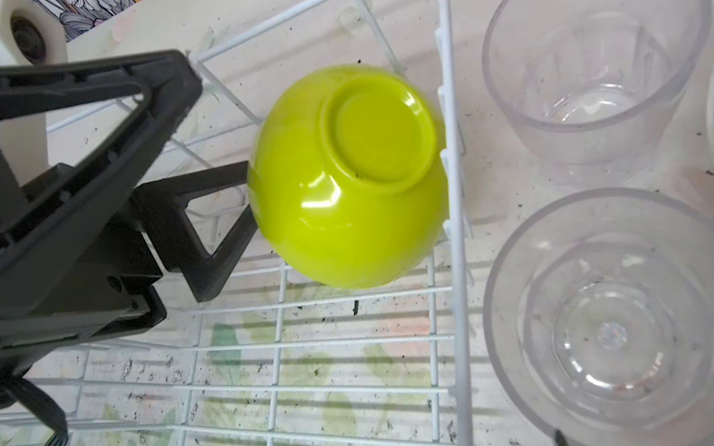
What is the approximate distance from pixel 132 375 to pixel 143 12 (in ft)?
1.503

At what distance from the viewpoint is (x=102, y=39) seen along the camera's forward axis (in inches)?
25.71

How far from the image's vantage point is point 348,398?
0.268 metres

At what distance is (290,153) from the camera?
0.176 m

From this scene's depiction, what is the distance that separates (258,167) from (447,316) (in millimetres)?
137

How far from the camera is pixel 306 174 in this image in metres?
0.173

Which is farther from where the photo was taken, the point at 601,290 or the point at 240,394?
the point at 240,394

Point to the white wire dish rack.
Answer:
[461, 356]

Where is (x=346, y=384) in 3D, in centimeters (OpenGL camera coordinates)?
(-0.6, -9.9, -27.2)

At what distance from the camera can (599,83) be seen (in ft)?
0.783

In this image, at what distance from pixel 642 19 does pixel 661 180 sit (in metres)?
0.078

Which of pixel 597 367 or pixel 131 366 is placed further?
pixel 131 366

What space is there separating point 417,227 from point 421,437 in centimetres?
13.0

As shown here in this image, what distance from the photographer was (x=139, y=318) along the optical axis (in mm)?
209

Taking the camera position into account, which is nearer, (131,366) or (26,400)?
(26,400)

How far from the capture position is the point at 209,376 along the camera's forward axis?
340 mm

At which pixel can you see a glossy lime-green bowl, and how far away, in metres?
[343,202], 0.170 metres

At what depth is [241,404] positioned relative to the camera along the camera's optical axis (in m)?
0.314

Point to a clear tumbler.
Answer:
(623, 329)

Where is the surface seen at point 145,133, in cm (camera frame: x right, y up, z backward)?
(-5.9, 2.3, -12.5)
